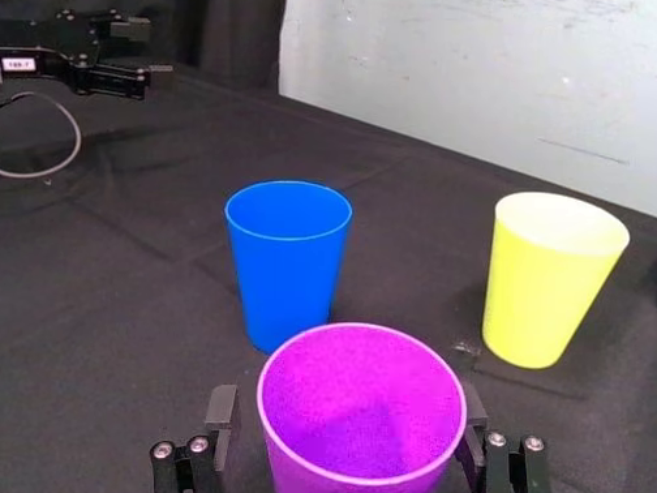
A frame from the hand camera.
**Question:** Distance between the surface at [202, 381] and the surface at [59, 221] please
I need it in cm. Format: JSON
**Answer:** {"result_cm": 21}

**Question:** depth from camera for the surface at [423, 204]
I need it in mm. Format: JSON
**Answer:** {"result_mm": 453}

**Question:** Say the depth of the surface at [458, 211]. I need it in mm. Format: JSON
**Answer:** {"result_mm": 444}

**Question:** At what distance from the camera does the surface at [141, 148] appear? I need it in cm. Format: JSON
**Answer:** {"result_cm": 52}

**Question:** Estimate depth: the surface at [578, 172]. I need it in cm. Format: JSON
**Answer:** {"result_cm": 73}

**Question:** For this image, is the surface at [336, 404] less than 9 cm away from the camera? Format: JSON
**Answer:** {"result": false}

